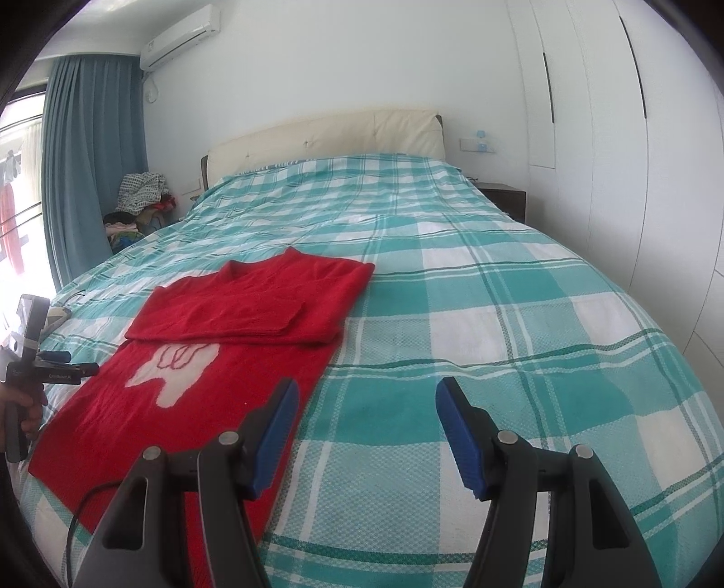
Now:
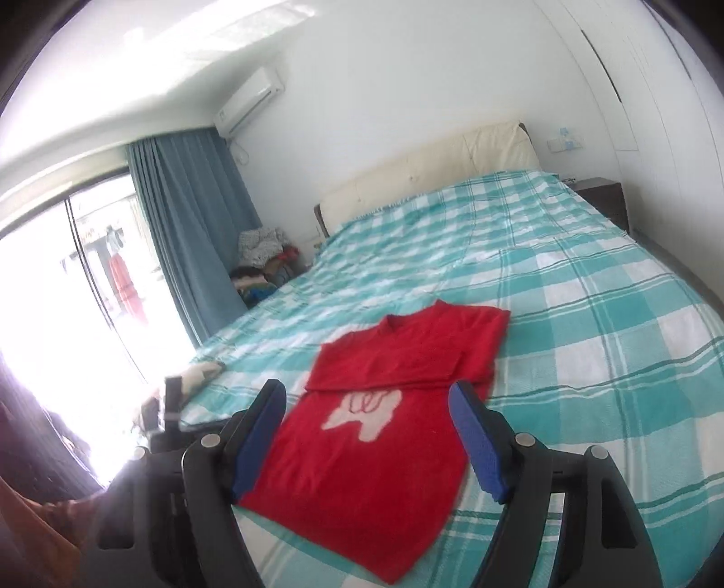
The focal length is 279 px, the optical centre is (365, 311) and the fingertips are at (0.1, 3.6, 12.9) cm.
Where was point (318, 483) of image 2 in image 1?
[106, 453]
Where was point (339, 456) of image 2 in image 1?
[131, 422]
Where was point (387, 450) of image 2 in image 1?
[186, 420]
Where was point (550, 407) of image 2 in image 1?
[422, 386]
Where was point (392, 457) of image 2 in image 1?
[190, 430]
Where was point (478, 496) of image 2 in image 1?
[306, 514]
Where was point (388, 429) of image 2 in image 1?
[191, 393]
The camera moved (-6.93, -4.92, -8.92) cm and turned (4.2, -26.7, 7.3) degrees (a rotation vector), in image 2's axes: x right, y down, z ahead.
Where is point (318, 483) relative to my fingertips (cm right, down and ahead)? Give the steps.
Same point in image 1: (106, 453)
Lens distortion: too large to triangulate
Depth ≈ 30.2 cm
Right of the camera ≈ -5.9 cm
Down from the camera ≈ 21.7 cm
From the fingertips = (right, down, depth) - fingertips = (-5.9, 21.7, 30.2) - (0.1, 3.6, 12.9) = (-6.0, 18.1, 17.3) cm
Would the fingertips close on that exact spot? no
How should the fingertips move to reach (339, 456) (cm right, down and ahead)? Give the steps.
Same point in image 1: (131, 422)
Lens distortion: too large to triangulate
Depth ≈ 33.4 cm
Right of the camera ≈ -3.4 cm
Down from the camera ≈ 19.2 cm
From the fingertips = (right, down, depth) - fingertips = (-3.4, 19.2, 33.4) - (0.1, 3.6, 12.9) = (-3.5, 15.6, 20.5) cm
Would the fingertips close on that exact spot? no
